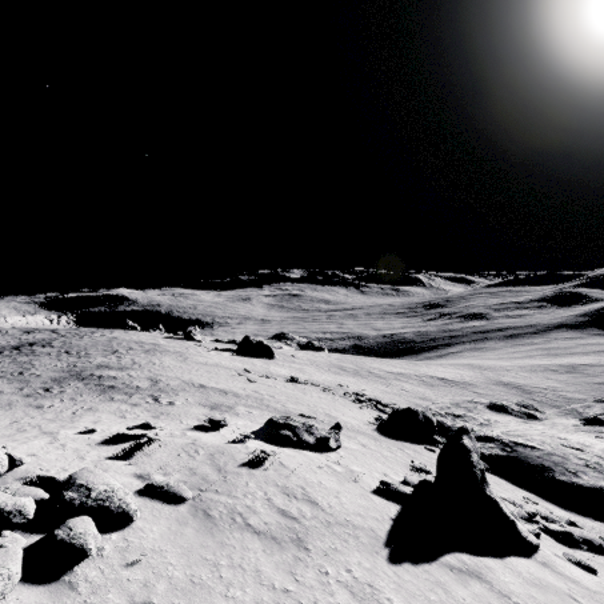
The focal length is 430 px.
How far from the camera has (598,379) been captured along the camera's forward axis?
2342 inches

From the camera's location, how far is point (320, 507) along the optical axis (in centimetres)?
1080

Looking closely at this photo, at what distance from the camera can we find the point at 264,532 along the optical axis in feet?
30.0

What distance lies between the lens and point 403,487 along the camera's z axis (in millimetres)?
12977

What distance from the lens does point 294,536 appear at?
30.2 ft

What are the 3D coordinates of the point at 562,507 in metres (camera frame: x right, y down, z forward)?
(12.36, 9.84, 18.67)

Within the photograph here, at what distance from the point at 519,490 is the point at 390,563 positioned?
14.5 meters

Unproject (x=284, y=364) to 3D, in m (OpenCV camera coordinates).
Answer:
(-2.01, 8.25, 53.17)

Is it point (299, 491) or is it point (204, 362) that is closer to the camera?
point (299, 491)

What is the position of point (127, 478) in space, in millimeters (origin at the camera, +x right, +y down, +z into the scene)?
(-4336, 4482, 10626)

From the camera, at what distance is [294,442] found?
52.0ft

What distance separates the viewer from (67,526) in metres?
7.66

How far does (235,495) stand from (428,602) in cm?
508

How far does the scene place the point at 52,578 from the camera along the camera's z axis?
6.80 metres

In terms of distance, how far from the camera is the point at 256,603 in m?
6.99

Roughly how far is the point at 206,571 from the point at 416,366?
65563 millimetres

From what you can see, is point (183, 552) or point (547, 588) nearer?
point (183, 552)

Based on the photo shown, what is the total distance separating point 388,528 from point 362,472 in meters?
3.14

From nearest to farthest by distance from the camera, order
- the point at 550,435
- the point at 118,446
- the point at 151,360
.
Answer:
the point at 118,446, the point at 550,435, the point at 151,360

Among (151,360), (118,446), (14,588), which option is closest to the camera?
(14,588)

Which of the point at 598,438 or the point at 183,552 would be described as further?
the point at 598,438

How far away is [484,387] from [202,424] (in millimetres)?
45343

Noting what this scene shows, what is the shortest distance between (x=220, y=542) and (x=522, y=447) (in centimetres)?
2182
